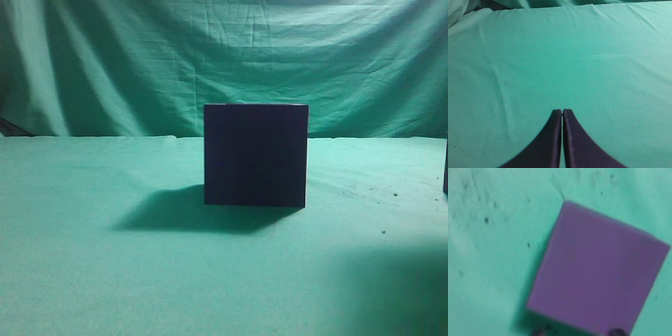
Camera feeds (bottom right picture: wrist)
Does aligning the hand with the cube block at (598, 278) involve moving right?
yes

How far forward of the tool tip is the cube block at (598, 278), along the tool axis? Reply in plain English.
Depth-wise, along the approach, the cube block at (598, 278) lies in front of the fingers by 3.5 centimetres.

